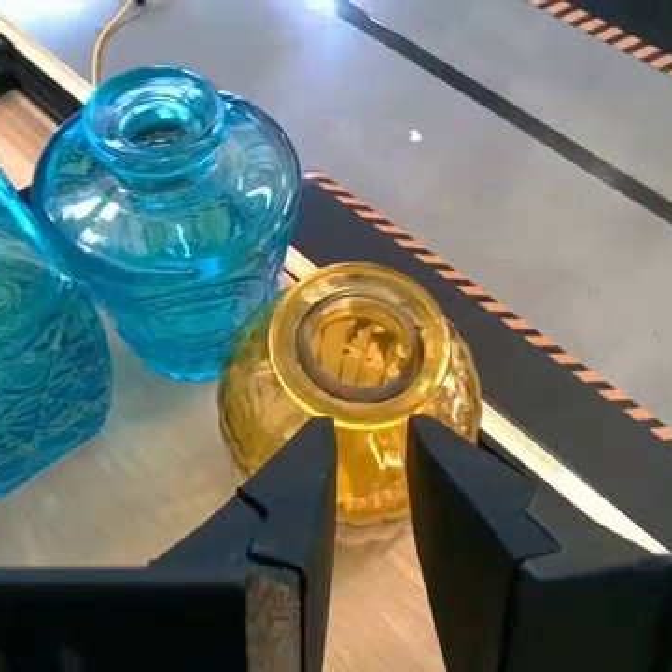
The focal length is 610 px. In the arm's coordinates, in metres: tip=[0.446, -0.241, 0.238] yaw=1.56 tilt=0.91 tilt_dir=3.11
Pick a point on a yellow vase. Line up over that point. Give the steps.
Yellow vase: pixel (351, 355)
Going straight down, the gripper lands at: (369, 452)
Offset right in the image ≈ -0.003 m
Offset up in the image ≈ 0.021 m
Image right, in the arm's axes = (cos(yaw), sin(yaw)) = (cos(1.56), sin(1.56)) = (0.011, 1.000)
Image up, in the arm's axes = (-sin(yaw), cos(yaw)) = (-1.000, 0.011)
Move = offset right × image right + offset up × image up = -0.003 × (0.011, 1.000) + 0.021 × (-1.000, 0.011) = (-0.021, -0.003) m
Target = tip + move = (0.446, -0.241) + (-0.021, -0.003) = (0.425, -0.244) m
Length of the move = √((-0.021)² + (-0.003)²) = 0.021 m
Already lined up (within 0.02 m)? 0.021 ≥ 0.02, so no
